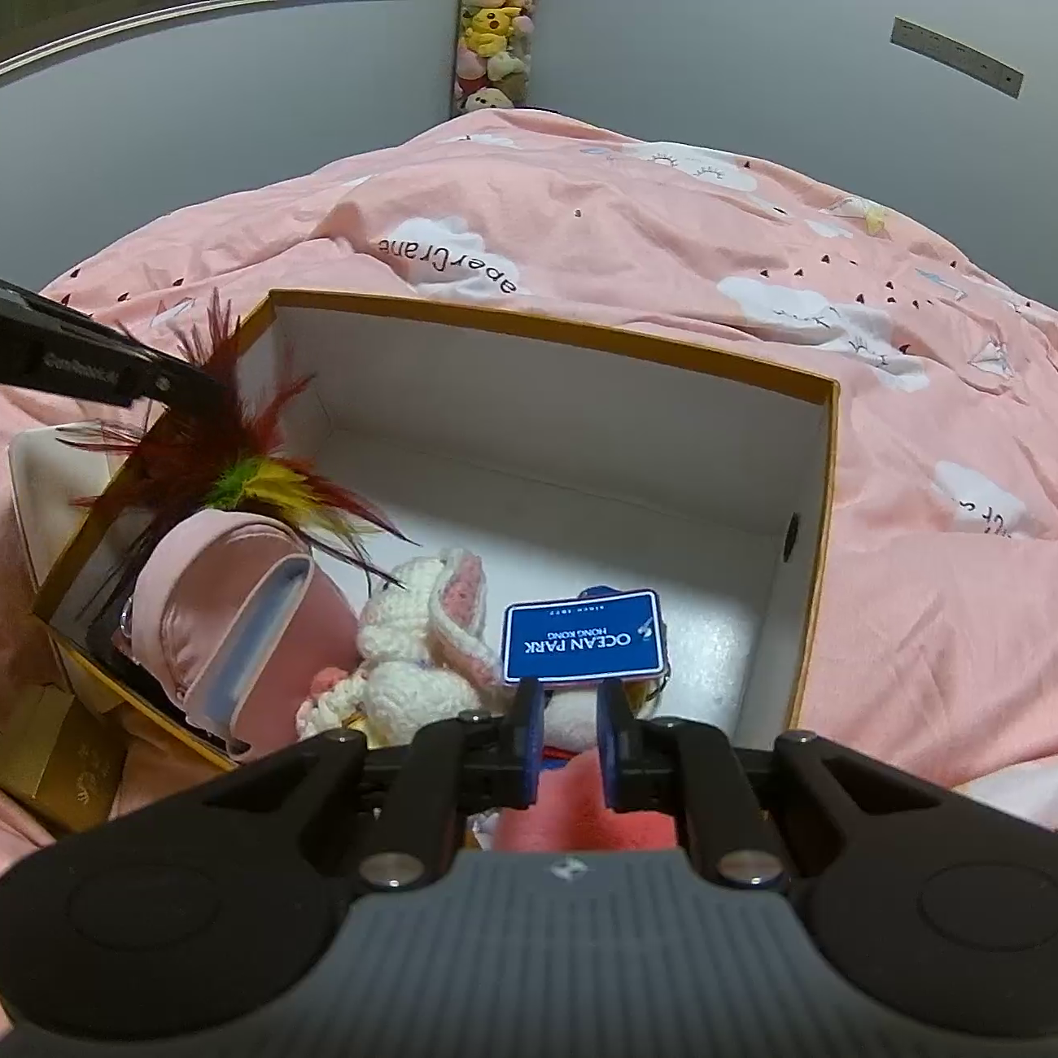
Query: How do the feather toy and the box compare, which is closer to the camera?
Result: the box
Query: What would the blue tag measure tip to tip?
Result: 6.0 centimetres
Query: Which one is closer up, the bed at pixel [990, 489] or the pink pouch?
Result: the pink pouch
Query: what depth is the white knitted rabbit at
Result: 20.9 centimetres
